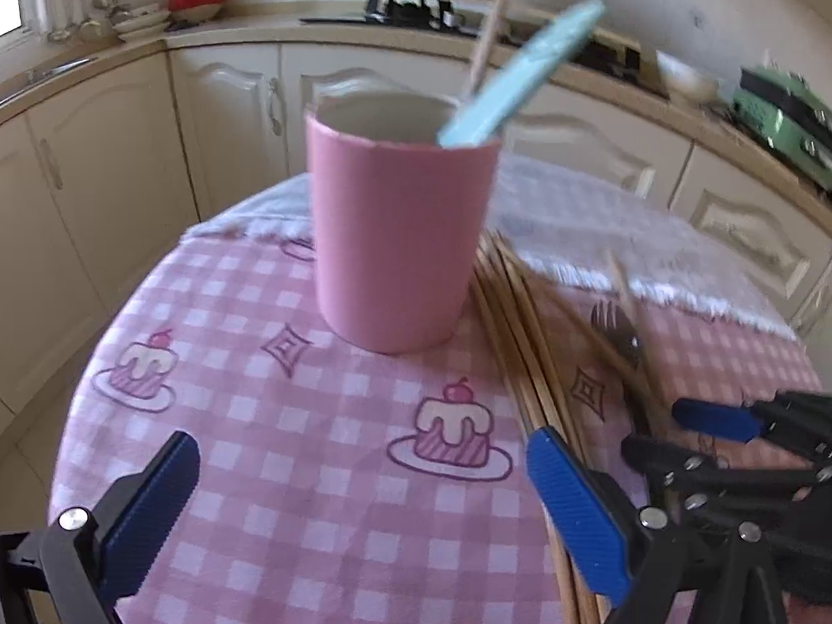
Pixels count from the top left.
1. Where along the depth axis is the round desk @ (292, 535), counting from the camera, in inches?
Roughly 5 in
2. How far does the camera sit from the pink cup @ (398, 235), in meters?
Roughly 0.15 m
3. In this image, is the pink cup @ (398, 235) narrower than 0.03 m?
No
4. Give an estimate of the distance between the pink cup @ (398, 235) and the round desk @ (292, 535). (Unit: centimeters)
Roughly 12 cm
